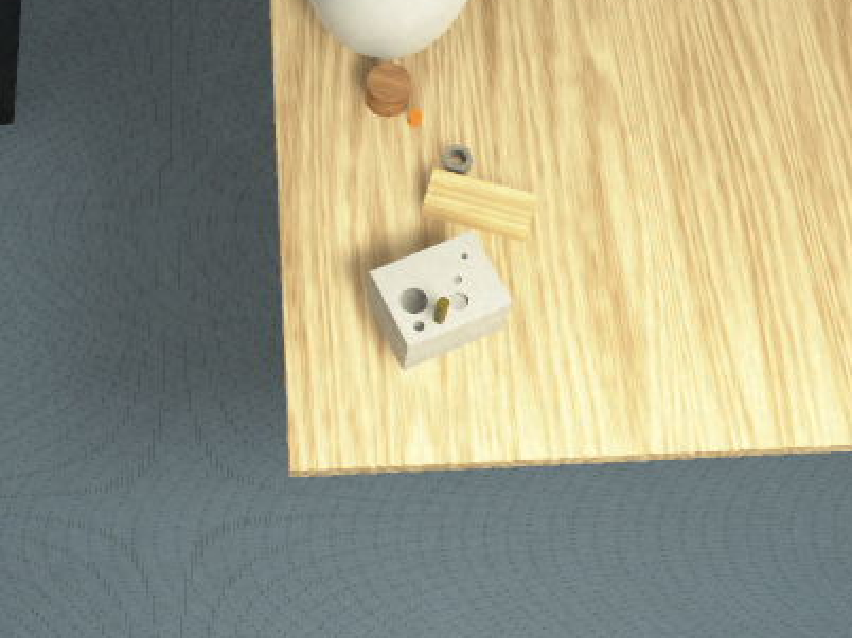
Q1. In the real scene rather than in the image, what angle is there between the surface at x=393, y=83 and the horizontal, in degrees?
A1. about 0 deg

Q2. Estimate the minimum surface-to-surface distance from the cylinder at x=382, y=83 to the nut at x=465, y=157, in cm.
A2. about 7.9 centimetres

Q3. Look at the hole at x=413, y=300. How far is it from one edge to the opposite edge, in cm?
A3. about 3.0 centimetres

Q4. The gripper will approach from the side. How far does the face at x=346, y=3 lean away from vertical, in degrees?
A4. about 3 deg

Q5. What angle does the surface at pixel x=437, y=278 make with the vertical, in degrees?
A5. about 90 deg

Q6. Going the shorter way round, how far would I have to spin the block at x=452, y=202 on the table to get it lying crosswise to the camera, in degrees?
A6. about 15 deg

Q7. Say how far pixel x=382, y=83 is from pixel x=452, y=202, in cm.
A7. about 17.4 centimetres

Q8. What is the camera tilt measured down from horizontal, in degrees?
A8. about 66 deg

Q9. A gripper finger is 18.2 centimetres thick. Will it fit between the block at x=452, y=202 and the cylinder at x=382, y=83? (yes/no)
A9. no

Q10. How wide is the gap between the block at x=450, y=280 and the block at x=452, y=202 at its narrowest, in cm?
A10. about 4.2 centimetres

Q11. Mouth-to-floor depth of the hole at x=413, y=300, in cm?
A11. about 2.3 centimetres

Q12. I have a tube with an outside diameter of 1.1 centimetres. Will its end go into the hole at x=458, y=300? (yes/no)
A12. yes

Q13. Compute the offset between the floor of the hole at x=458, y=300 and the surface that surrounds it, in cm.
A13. about 0.8 centimetres

